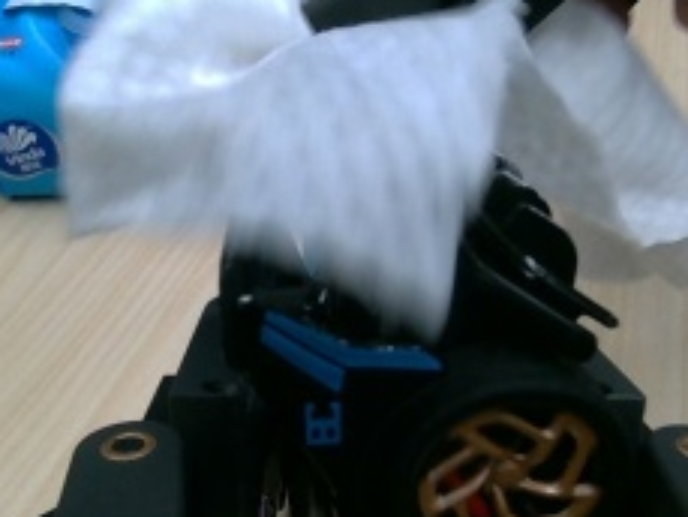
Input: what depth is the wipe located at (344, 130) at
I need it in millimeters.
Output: Looks like 77 mm.
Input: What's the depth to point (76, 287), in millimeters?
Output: The camera is 263 mm from point (76, 287).
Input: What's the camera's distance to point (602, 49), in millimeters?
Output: Looks like 104 mm.
